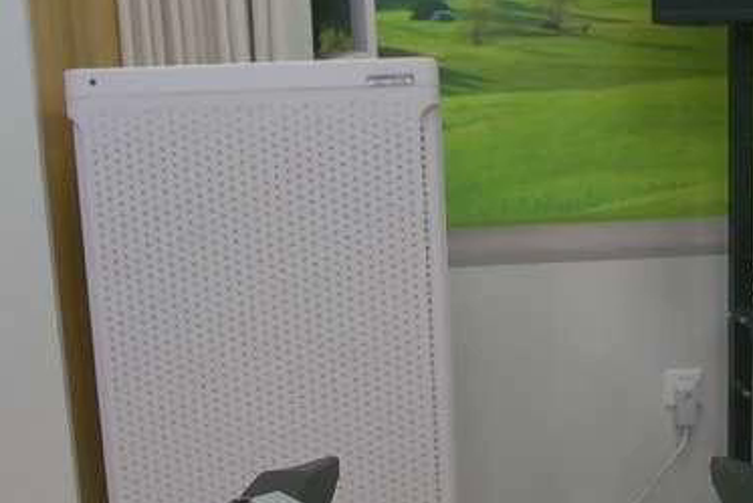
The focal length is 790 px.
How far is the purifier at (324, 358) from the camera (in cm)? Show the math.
Physical size ≈ 54.8 cm
Edges: (98, 381), (448, 347)
Size in pixels = √((448 - 98)² + (381 - 347)²) = 352 px
Distance = focal length · physical size / size in pixels = 790 · 54.8 / 352 = 123.0 cm
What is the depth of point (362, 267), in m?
1.222
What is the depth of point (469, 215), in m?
1.736
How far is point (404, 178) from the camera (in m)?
1.210
